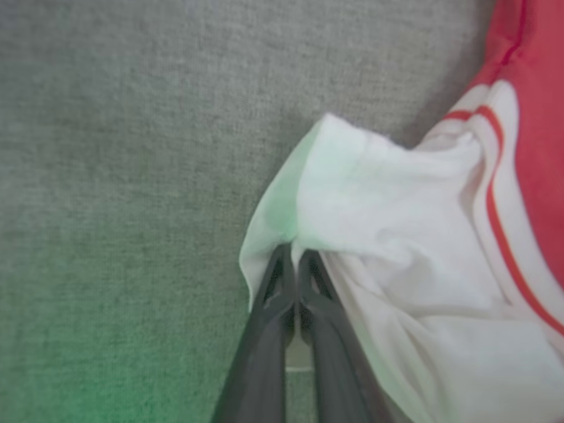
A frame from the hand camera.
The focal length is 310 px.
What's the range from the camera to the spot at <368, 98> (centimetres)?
Somewhere near 10.4 centimetres.
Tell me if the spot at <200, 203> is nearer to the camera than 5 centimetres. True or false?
False
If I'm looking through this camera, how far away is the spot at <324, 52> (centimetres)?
9.8 centimetres, roughly.
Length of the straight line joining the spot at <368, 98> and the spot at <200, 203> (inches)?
It comes to 2.6 inches.
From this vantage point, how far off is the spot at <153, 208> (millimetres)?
I'd estimate 99 millimetres.
